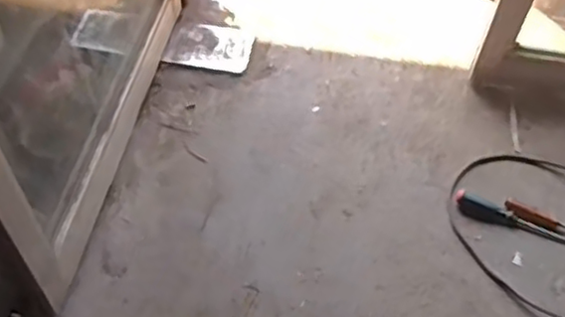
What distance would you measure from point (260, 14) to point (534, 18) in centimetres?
62.1

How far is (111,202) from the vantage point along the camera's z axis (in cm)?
123.3

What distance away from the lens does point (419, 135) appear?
1367 mm

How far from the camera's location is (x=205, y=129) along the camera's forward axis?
53.58 inches

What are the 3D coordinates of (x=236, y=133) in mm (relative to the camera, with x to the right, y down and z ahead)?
(-96, -51, 1358)

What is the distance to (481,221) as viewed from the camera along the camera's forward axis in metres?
1.248

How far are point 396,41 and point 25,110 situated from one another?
2.847 feet

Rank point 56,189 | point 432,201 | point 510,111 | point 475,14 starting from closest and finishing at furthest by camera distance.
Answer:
point 56,189
point 432,201
point 510,111
point 475,14

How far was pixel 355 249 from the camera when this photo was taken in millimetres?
1202

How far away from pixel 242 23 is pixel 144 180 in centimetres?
49.4

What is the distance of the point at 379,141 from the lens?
1355mm

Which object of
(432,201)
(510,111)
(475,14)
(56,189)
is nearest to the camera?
(56,189)

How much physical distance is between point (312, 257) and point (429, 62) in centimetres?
57.9

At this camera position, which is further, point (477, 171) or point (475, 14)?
point (475, 14)

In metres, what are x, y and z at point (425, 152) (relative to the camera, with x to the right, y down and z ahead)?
(0.290, -0.011, 1.340)

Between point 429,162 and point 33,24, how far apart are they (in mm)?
788

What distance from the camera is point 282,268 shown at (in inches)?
45.84

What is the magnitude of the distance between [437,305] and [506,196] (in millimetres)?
273

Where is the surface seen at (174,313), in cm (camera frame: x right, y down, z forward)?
(-18.6, 26.7, 111.6)

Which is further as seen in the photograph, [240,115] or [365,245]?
[240,115]

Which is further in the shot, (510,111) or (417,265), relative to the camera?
(510,111)

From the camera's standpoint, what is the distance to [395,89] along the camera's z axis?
1.441 metres

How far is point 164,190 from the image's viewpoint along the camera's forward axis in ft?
4.157
